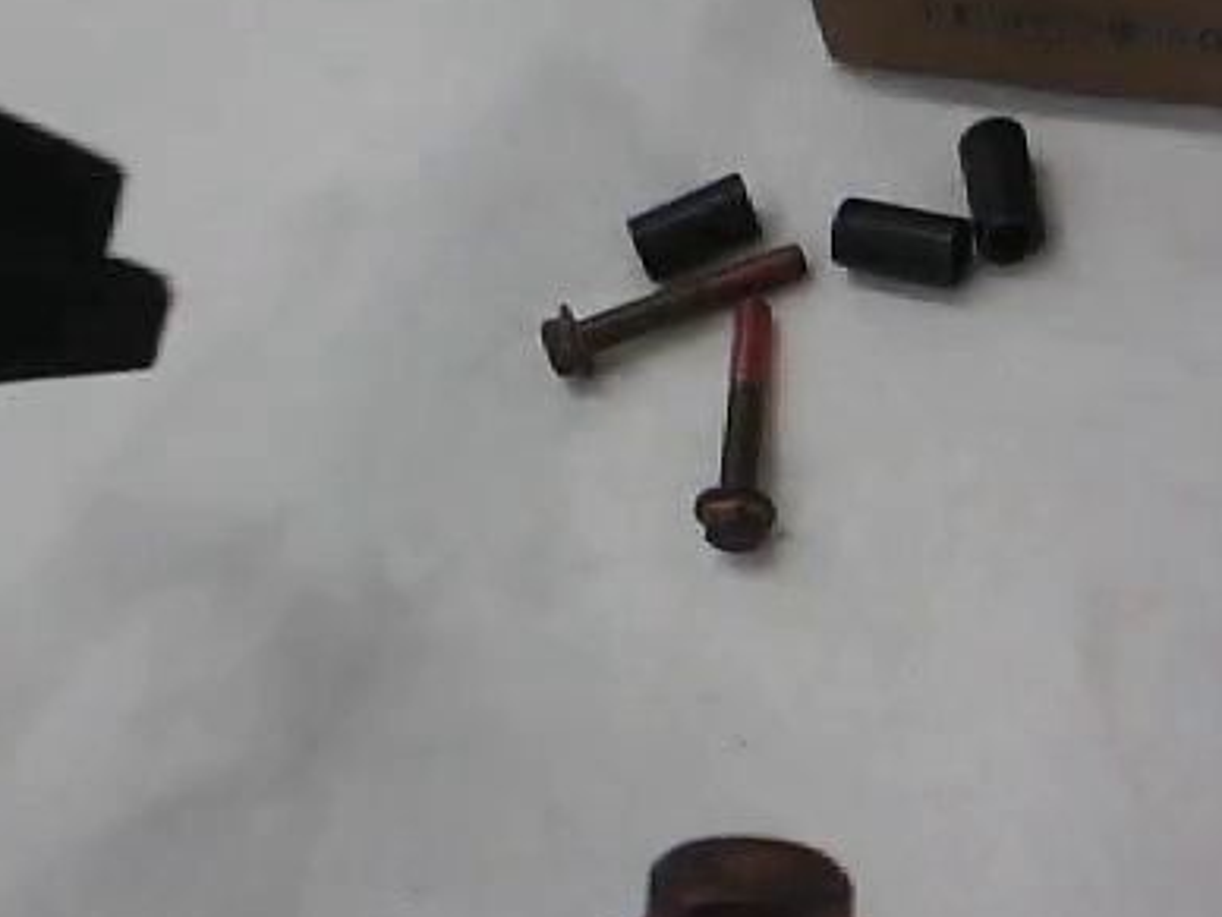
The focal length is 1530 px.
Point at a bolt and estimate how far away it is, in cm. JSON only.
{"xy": [571, 338], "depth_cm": 38.8}
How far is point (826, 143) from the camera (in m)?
0.400
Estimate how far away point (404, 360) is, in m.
0.407
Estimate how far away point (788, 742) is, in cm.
34.1
